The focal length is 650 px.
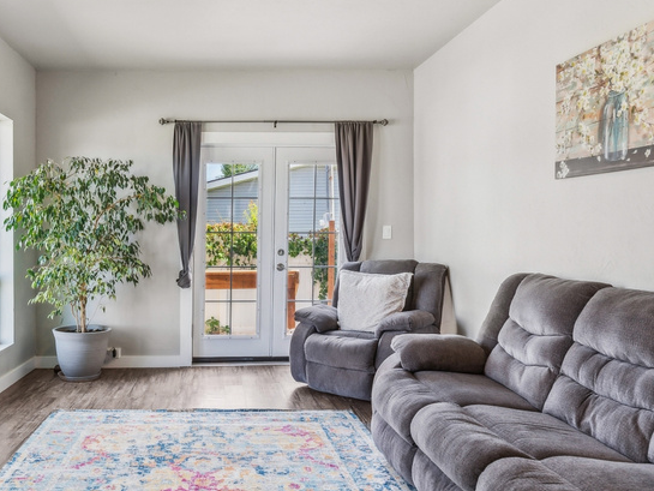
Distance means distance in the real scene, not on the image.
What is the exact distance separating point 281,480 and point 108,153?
3.48 meters

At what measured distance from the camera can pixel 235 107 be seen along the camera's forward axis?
5506 millimetres

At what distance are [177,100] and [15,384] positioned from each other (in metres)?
2.66

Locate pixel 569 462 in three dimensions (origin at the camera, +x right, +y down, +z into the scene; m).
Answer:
(0.76, 0.69, 2.12)

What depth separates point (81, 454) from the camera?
3209mm

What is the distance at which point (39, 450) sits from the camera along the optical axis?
3.24 m

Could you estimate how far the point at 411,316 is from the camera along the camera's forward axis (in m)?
4.53

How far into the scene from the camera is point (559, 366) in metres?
2.85

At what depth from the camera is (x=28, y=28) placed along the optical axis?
429cm

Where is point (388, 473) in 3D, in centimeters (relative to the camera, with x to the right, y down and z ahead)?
(28, 109, 312)

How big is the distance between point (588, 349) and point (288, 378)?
2.87 meters

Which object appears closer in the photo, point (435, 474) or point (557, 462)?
point (557, 462)

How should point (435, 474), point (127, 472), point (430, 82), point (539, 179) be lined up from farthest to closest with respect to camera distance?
point (430, 82), point (539, 179), point (127, 472), point (435, 474)

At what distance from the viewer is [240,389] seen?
4.77 metres

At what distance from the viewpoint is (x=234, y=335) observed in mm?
5737

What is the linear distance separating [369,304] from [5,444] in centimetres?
267

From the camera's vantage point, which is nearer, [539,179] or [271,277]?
[539,179]

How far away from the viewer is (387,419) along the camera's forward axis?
301 centimetres

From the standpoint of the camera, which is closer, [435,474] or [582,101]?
[435,474]

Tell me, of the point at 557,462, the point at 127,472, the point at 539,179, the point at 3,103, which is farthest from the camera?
the point at 3,103

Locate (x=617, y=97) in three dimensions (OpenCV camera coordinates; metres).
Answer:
(1.27, -0.65, 2.99)

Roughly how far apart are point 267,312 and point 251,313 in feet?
0.46

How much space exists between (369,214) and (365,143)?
0.61 m
